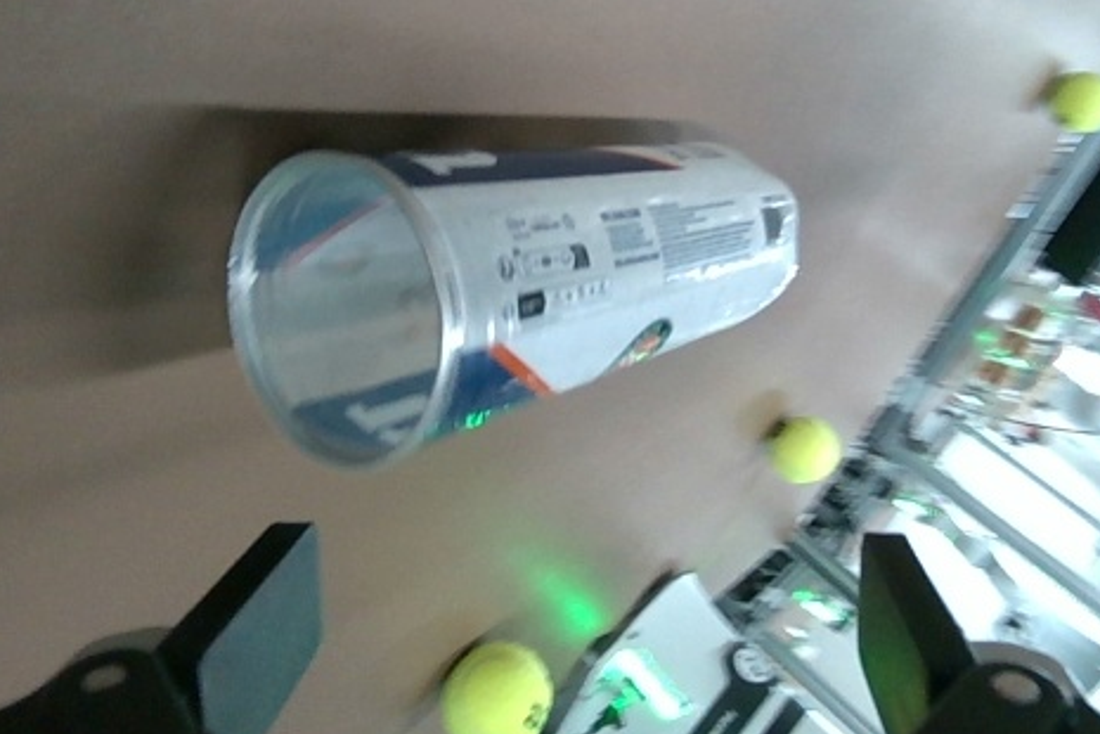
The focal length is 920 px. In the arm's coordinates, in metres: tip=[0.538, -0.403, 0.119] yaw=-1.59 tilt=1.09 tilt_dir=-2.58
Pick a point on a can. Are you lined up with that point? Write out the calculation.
Can: at (516, 282)
Spot straight below the gripper: (202, 205)
Gap right in the image ≈ 0.042 m
Gap up in the image ≈ -0.016 m
Image right, in the arm's axes = (cos(yaw), sin(yaw)) = (cos(-1.59), sin(-1.59)) = (-0.019, -1.000)
Image up, in the arm's axes = (-sin(yaw), cos(yaw)) = (1.000, -0.019)
Move = gap right · image right + gap up · image up = 0.042 · (-0.019, -1.000) + (-0.016) · (1.000, -0.019) = (-0.017, -0.042) m
New position = tip + move = (0.538, -0.403) + (-0.017, -0.042) = (0.521, -0.445) m
Length of the move = √((-0.017)² + (-0.042)²) = 0.045 m
Lined up (within 0.02 m)? 0.045 ≥ 0.02, so no
